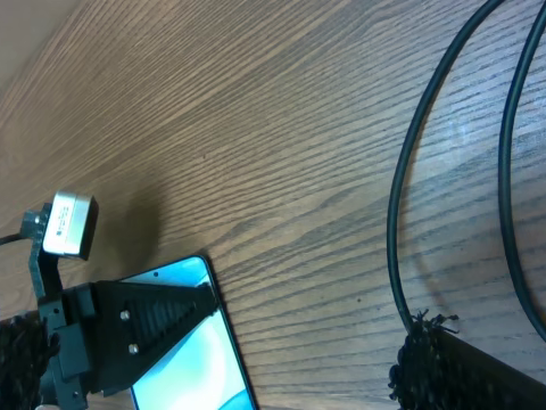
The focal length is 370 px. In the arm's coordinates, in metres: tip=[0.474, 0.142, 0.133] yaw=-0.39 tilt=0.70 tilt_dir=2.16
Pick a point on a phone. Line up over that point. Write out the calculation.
Phone: pixel (197, 379)
Going straight down, the gripper lands at: (370, 253)
Gap right in the picture ≈ -0.113 m
Gap up in the picture ≈ -0.104 m
Picture right, in the arm's axes = (cos(yaw), sin(yaw)) = (cos(-0.39), sin(-0.39)) = (0.925, -0.380)
Picture up, in the arm's axes = (-sin(yaw), cos(yaw)) = (0.380, 0.925)
Move = gap right · picture right + gap up · picture up = -0.113 · (0.925, -0.380) + (-0.104) · (0.380, 0.925) = (-0.144, -0.053) m
New position = tip + move = (0.474, 0.142) + (-0.144, -0.053) = (0.330, 0.089) m
Length of the move = √((-0.144)² + (-0.053)²) = 0.153 m
Lined up before moving (within 0.02 m)? 0.153 ≥ 0.02, so no
